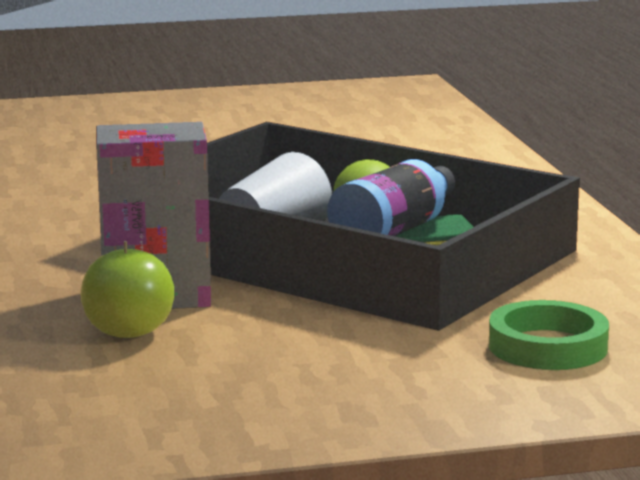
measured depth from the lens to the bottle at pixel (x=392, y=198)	160cm
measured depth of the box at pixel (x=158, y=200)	154cm
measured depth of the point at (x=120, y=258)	149cm
